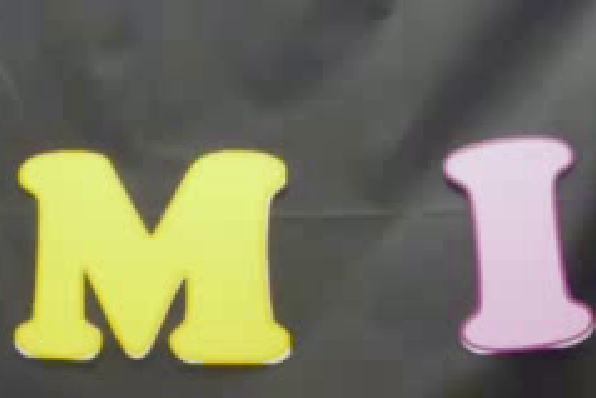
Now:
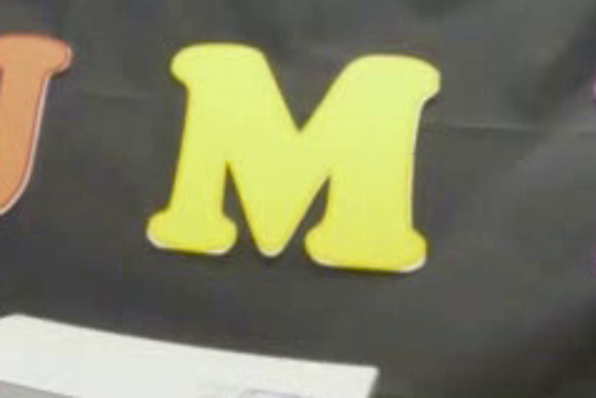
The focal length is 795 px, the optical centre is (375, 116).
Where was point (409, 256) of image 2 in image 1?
[275, 348]
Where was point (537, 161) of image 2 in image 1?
[391, 244]
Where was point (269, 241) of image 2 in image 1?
[134, 344]
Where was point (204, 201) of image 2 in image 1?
[65, 309]
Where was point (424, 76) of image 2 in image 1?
[270, 168]
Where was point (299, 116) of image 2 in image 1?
[149, 218]
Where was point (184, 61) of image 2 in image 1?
[30, 170]
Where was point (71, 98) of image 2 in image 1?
out of view
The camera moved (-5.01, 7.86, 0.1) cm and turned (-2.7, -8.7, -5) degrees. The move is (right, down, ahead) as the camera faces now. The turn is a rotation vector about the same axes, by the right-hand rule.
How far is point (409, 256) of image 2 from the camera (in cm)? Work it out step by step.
Same point in image 1: (275, 348)
Lens distortion: too large to triangulate
Estimated depth ≈ 95.4 cm
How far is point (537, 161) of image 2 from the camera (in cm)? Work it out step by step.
Same point in image 1: (391, 244)
Lens distortion: too large to triangulate
Estimated depth ≈ 96.5 cm
